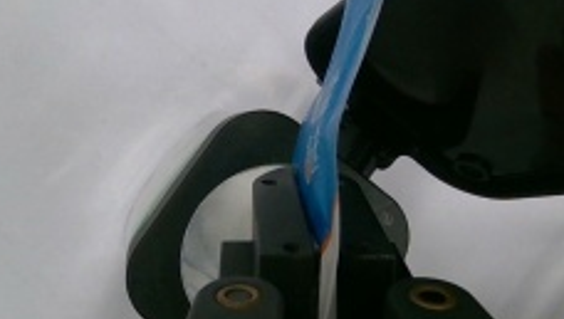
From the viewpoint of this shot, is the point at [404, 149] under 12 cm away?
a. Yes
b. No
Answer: b
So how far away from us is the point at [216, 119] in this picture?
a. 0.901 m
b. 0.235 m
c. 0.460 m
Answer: b
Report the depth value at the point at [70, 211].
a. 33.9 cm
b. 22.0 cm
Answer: b
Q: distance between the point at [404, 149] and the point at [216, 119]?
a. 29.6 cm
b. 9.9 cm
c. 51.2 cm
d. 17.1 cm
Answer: b
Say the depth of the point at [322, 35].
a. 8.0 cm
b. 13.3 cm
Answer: b
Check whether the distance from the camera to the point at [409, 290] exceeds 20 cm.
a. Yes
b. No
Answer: b
